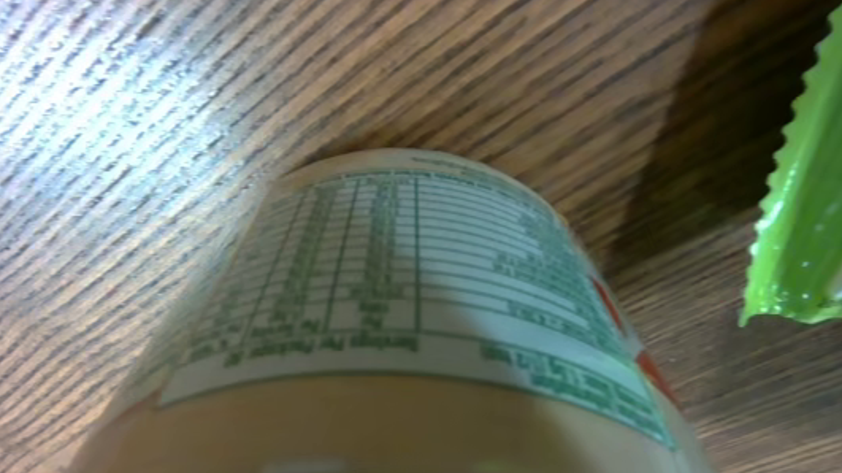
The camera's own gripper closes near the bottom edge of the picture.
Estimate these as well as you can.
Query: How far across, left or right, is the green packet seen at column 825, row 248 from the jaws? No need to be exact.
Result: 6cm to the right
